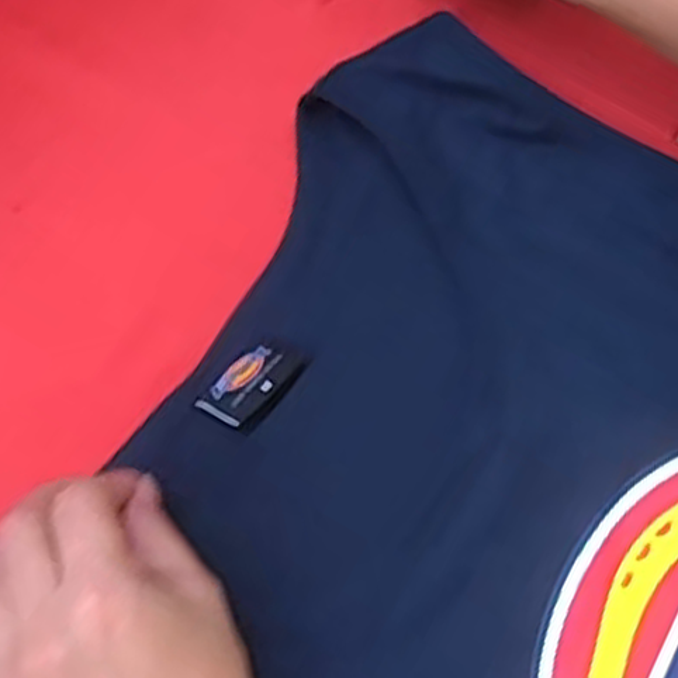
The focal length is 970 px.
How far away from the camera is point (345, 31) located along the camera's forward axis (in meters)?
0.48

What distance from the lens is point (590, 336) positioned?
42.3cm

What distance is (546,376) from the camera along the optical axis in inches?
16.51

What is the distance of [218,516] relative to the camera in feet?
1.33

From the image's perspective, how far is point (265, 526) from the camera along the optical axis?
0.40 meters

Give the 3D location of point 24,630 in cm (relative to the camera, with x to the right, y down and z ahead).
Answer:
(-9.7, 9.0, 33.5)

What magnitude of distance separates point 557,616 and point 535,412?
81 millimetres

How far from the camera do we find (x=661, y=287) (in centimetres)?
42.4

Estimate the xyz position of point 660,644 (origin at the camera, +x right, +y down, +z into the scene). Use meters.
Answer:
(0.128, 0.120, 0.387)

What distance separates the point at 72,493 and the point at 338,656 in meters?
0.12

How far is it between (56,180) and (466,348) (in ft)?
0.70

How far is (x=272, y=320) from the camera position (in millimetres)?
439

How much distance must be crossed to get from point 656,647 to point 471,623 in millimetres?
73

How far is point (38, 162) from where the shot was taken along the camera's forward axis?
0.48 meters

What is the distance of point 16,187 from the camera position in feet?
1.58

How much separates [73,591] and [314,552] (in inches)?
3.99

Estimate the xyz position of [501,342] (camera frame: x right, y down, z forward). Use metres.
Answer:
(0.073, 0.001, 0.423)

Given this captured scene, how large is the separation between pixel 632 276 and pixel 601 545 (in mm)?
118
